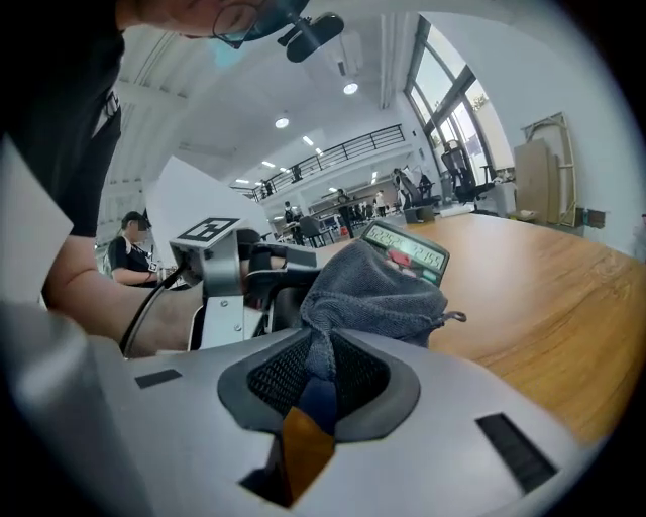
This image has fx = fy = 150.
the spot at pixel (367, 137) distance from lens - 519 cm
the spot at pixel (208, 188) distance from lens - 319 cm
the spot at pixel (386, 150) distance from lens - 492 cm
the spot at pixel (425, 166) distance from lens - 414 cm
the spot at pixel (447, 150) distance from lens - 150 cm
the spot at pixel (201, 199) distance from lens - 287 cm
